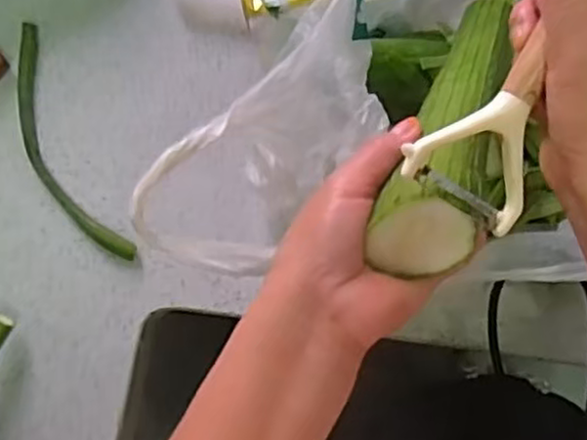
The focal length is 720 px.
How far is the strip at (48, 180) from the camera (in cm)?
56.7
